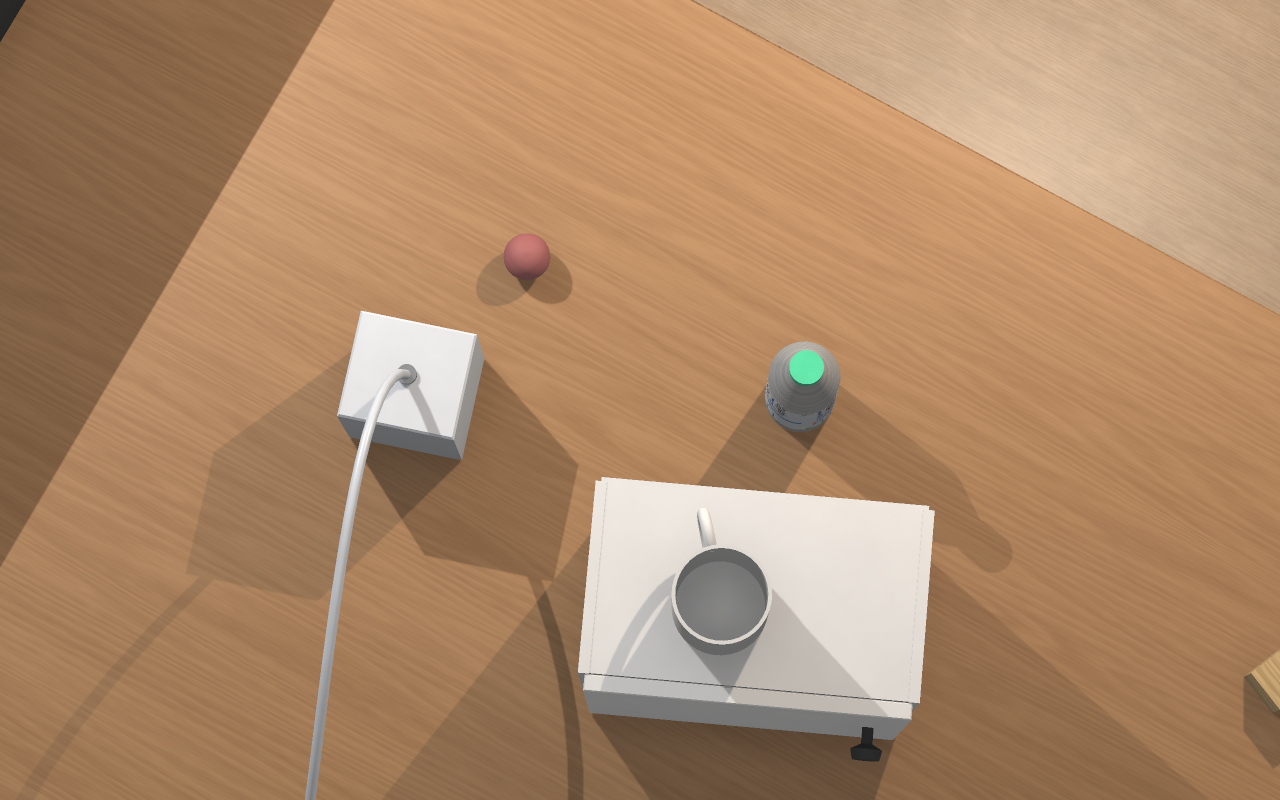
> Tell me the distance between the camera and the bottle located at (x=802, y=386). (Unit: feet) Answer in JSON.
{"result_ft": 9.9}
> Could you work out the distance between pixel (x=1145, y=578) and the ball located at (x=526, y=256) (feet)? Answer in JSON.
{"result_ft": 2.1}
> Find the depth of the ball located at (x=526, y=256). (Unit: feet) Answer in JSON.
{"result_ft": 10.3}
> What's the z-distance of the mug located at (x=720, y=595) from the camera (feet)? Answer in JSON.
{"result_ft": 9.5}
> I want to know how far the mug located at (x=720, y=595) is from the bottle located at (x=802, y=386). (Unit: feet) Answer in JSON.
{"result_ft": 0.8}
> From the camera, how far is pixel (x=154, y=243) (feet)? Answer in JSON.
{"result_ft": 10.5}
